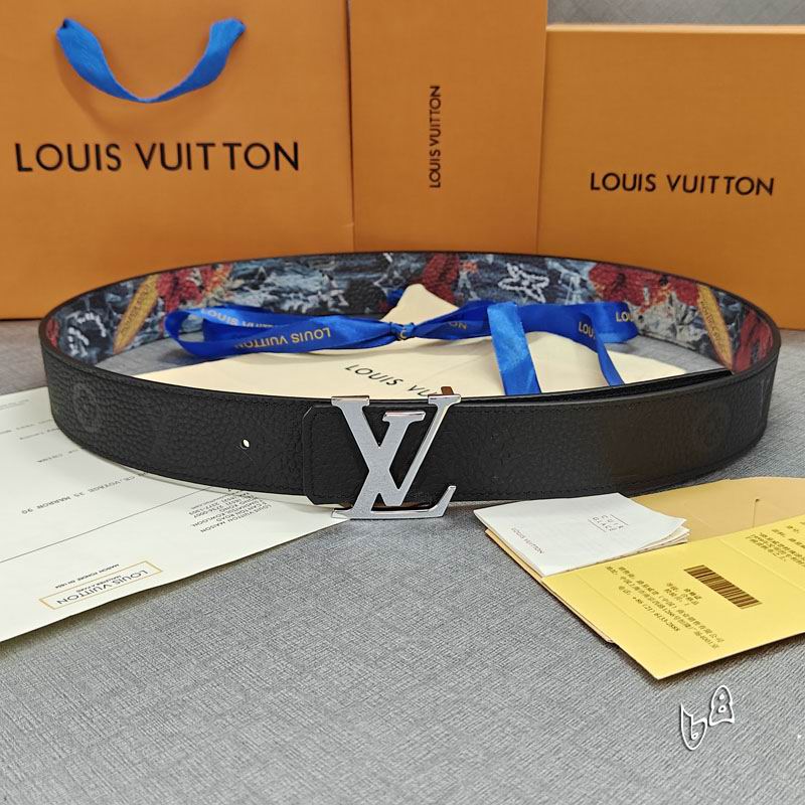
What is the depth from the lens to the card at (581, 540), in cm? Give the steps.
Opposite edges: (497, 540), (685, 524)
Real span parallel to the image plane ≈ 6.7 cm
Apparent span = √((685 - 497)² + (540 - 524)²) = 189 px
Focal length ≈ 1020 px
Distance = focal length × real span / apparent span = 1020 × 6.7 / 189 = 36.2 cm
